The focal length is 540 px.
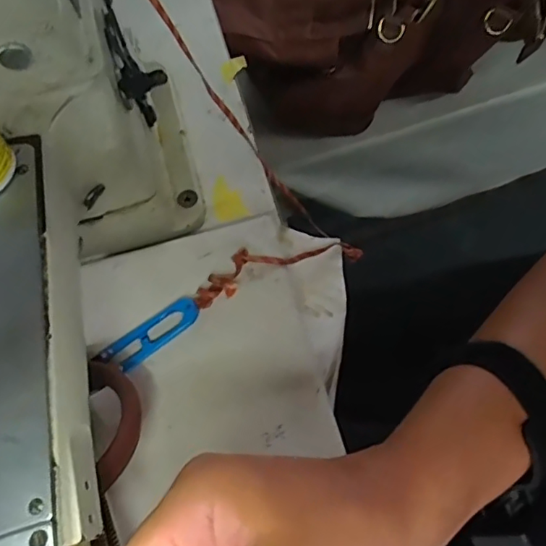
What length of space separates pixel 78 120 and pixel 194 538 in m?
0.202

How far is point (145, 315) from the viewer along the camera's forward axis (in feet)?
1.249

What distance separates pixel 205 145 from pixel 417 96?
0.360 meters

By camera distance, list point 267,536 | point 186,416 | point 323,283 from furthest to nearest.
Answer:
point 323,283 → point 186,416 → point 267,536

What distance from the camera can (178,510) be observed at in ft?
0.671

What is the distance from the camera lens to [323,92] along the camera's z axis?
2.026 ft

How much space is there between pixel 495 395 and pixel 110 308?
25.3cm

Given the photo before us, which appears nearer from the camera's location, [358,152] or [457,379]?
[457,379]

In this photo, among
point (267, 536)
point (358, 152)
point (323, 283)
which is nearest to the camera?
point (267, 536)

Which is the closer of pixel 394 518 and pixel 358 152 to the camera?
pixel 394 518

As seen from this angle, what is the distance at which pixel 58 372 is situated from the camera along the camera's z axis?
0.772 ft

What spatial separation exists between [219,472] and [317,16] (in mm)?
566

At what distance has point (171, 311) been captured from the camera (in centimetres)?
36.7

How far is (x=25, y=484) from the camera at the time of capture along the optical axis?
214mm

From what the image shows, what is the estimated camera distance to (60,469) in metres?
0.221

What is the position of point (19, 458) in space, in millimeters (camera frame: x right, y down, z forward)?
(-95, 69, 217)

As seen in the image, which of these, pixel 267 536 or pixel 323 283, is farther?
pixel 323 283

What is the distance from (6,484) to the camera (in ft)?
0.703

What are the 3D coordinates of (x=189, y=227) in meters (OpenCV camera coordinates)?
(-0.062, -0.036, 0.413)

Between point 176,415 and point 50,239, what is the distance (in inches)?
5.87

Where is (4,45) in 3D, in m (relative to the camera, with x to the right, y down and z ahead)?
(-0.125, -0.107, 0.252)

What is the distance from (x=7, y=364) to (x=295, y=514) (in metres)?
0.129

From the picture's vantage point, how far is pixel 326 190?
0.726m
